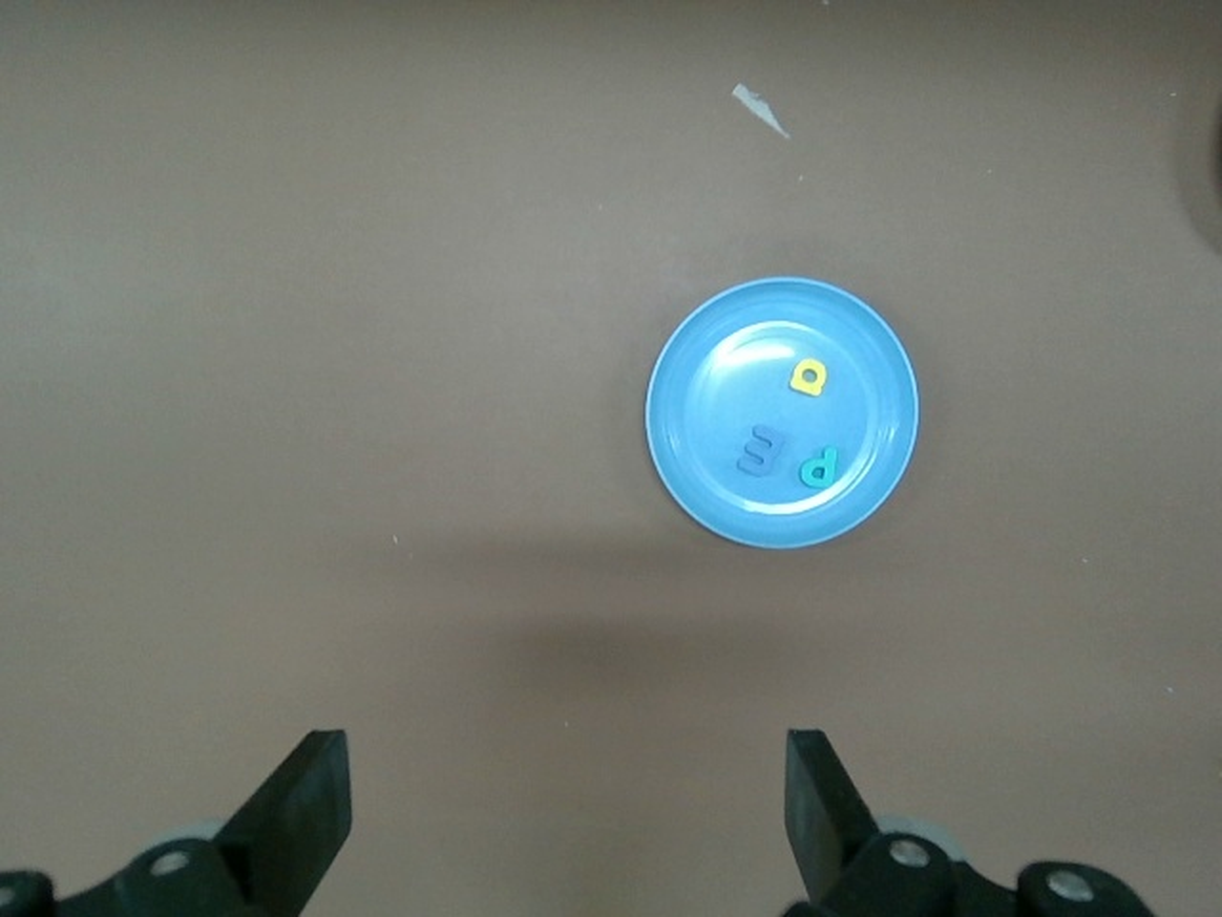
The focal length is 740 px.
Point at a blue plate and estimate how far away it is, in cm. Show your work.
Position in the image: (783, 386)
Edge pixels: (646, 412), (917, 412)
Size in the image = 917 - 646 = 271 px
Actual size ≈ 19.7 cm
Distance from the camera = focal length × actual size / size in the image = 740 × 19.7 / 271 = 53.8 cm
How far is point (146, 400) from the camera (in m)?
0.578
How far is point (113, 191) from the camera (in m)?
0.563
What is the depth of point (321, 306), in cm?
56.6
